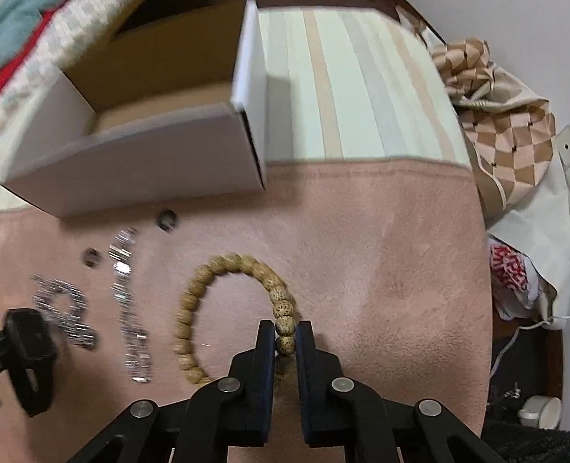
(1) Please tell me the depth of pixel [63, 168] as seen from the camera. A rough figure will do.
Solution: About 123 mm
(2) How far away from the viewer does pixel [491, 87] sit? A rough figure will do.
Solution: About 433 mm
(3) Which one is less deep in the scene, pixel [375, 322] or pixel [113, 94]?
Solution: Pixel [375, 322]
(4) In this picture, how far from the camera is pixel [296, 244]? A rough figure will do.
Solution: About 156 mm
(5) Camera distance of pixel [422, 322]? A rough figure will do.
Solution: About 135 mm
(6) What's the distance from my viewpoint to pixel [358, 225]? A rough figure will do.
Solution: About 158 mm
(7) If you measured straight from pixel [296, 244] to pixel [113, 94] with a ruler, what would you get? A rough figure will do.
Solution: About 219 mm
